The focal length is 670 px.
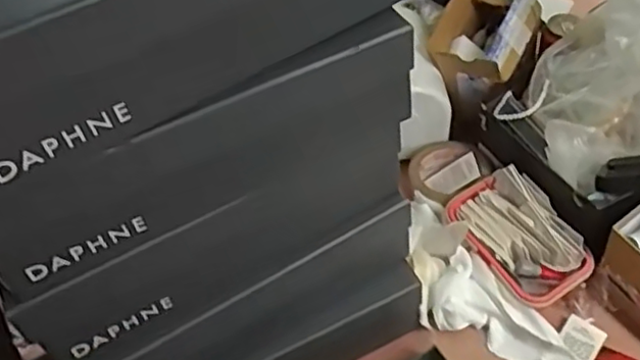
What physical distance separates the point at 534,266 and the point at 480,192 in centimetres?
11.7

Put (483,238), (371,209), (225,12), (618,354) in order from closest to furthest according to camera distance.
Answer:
(225,12) → (371,209) → (618,354) → (483,238)

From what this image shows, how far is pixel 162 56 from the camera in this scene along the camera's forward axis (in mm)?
382

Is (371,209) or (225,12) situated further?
(371,209)

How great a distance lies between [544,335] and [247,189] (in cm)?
36.7

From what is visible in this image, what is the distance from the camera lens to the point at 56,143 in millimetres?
386

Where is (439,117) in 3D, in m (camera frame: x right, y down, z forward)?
(0.153, -0.079, 0.825)

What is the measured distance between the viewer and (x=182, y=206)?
1.575ft

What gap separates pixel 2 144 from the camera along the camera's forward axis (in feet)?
1.214

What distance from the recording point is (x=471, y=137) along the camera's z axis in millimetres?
845

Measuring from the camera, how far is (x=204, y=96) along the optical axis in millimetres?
422

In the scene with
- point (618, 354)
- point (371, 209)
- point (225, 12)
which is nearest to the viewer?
point (225, 12)

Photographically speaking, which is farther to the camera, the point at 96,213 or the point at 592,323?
the point at 592,323

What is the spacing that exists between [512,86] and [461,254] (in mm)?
227

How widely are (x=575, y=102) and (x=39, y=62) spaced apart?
0.571m

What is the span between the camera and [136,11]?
0.360 m

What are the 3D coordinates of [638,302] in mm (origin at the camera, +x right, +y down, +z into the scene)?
(334, 129, 664)

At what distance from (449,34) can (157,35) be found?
1.758 feet

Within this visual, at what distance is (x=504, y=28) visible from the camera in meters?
0.800

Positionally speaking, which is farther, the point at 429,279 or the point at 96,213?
the point at 429,279

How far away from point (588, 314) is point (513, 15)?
377 mm

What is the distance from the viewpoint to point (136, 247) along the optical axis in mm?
485

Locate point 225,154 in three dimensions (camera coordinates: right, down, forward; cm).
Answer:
(-6.0, -1.8, 46.1)
